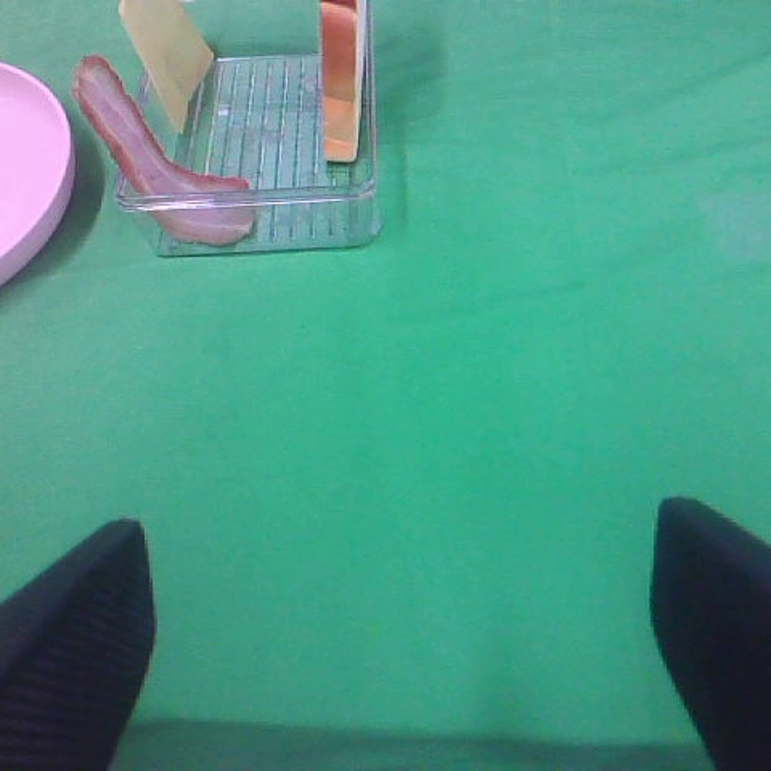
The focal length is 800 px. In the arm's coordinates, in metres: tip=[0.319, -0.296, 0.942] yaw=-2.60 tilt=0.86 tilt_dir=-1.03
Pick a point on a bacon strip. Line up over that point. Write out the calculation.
Bacon strip: pixel (97, 89)
Spot straight below the gripper: (373, 706)
Error right in the image ≈ -0.131 m
Error up in the image ≈ 0.265 m
Image right, in the arm's axes = (cos(yaw), sin(yaw)) = (cos(-2.60), sin(-2.60)) = (-0.857, -0.516)
Image up, in the arm's axes = (-sin(yaw), cos(yaw)) = (0.516, -0.857)
Move = error right × image right + error up × image up = -0.131 × (-0.857, -0.516) + 0.265 × (0.516, -0.857) = (0.249, -0.160) m
New position = tip + move = (0.319, -0.296) + (0.249, -0.160) = (0.568, -0.456) m
Length of the move = √(0.249² + (-0.160)²) = 0.296 m
Lined up to begin with (within 0.02 m)? 0.296 ≥ 0.02, so no
